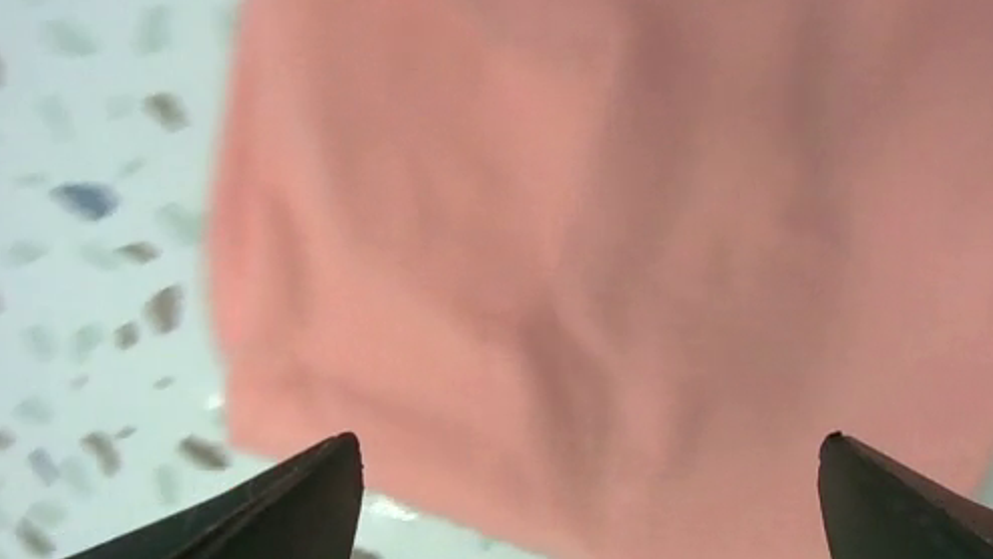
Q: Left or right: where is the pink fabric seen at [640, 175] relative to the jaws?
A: Right
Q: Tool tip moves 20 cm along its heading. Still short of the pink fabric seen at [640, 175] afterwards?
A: No
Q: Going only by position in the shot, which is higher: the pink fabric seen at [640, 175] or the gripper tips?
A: The pink fabric seen at [640, 175]
